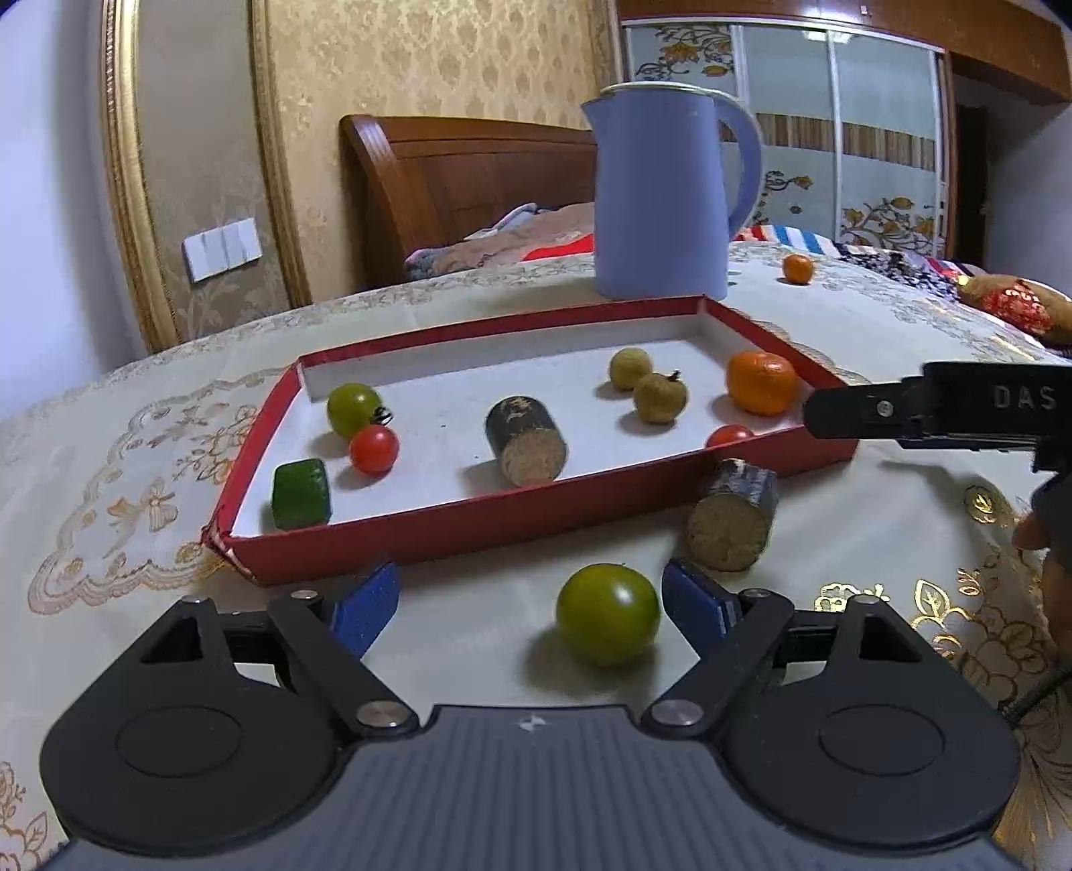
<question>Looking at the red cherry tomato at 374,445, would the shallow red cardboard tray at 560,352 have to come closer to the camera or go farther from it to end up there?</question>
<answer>Closer</answer>
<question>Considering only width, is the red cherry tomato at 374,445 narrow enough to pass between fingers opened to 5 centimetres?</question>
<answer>Yes</answer>
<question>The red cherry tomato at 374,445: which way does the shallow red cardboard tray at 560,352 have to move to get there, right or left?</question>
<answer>Left</answer>
